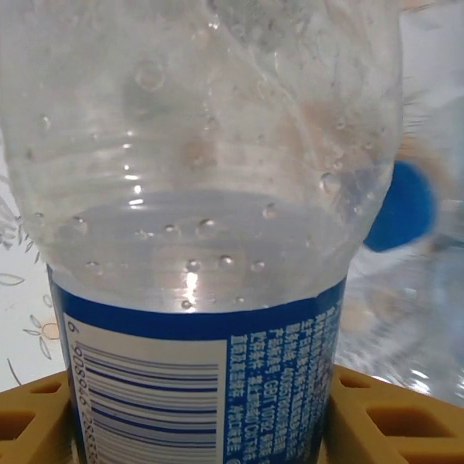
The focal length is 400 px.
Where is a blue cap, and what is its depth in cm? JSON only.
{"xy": [400, 205], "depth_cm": 13.6}
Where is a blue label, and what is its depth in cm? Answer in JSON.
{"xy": [275, 390], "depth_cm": 6.1}
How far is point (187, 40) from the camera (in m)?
0.149
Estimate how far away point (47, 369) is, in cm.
17.6
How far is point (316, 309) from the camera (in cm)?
6.1
